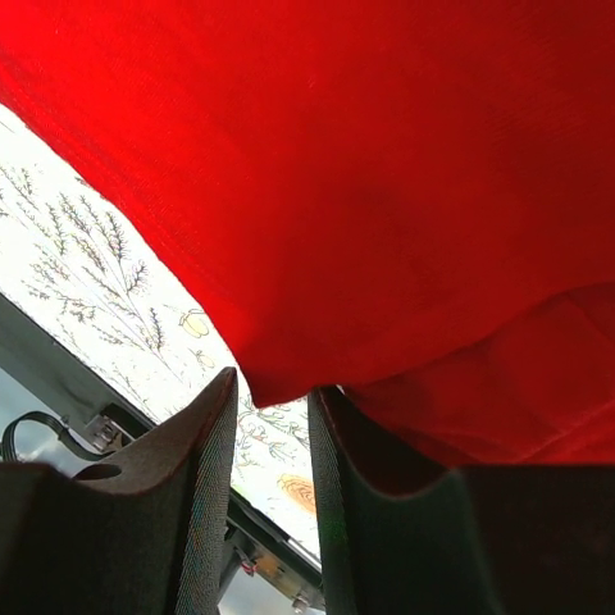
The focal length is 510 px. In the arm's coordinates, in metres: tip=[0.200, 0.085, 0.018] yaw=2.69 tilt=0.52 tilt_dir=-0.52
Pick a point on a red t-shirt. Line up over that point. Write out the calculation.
Red t-shirt: at (404, 167)
Where the gripper would land: (280, 364)
Offset right in the image ~ 0.025 m
Offset up in the image ~ 0.077 m
Image right, in the arm's axes = (cos(yaw), sin(yaw)) = (cos(2.69), sin(2.69)) = (-0.900, 0.436)
Image up, in the arm's axes = (-sin(yaw), cos(yaw)) = (-0.436, -0.900)
Move = offset right * image right + offset up * image up = 0.025 * (-0.900, 0.436) + 0.077 * (-0.436, -0.900) = (-0.056, -0.058) m
Goal = tip + move = (0.200, 0.085) + (-0.056, -0.058) = (0.144, 0.027) m
Length of the move = sqrt((-0.056)**2 + (-0.058)**2) = 0.081 m
Lined up before moving (within 0.02 m)? 0.081 >= 0.02, so no
